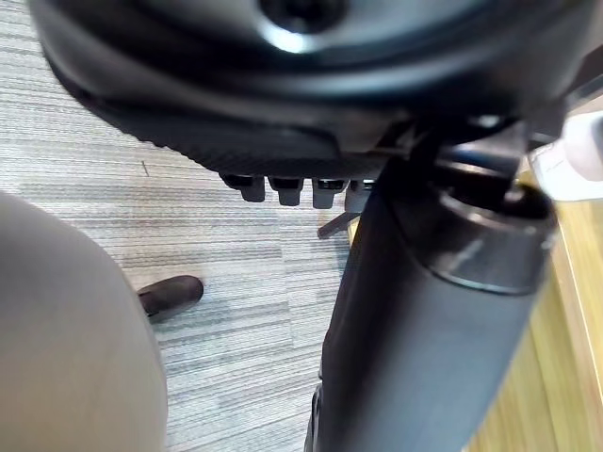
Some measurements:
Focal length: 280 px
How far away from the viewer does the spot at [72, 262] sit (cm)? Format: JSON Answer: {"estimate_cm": 10.8}
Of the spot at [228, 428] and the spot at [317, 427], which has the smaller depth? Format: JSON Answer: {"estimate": "spot at [317, 427]"}
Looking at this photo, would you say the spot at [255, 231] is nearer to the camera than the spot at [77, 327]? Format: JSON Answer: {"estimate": false}
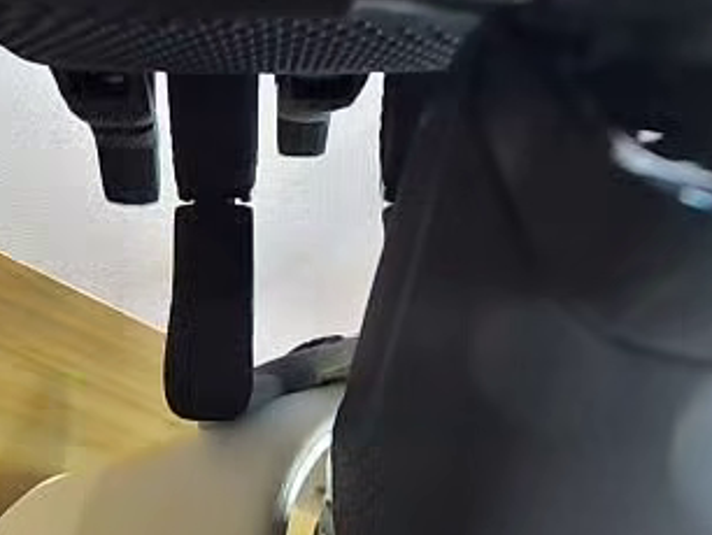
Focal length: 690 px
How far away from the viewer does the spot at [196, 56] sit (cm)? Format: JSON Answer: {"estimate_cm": 7.2}
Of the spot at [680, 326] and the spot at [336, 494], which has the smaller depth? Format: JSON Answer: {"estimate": "spot at [680, 326]"}
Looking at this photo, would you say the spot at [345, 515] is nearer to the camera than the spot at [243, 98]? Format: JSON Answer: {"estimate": true}
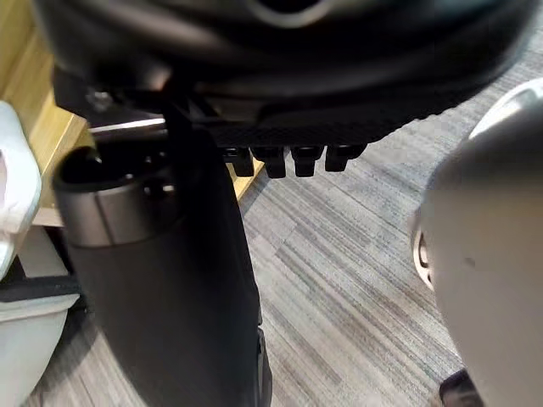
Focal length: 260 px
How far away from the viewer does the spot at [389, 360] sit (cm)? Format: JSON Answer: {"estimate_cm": 51.3}
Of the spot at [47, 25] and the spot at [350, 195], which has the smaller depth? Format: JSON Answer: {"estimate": "spot at [47, 25]"}
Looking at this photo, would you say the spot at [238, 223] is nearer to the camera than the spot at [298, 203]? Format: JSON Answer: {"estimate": true}
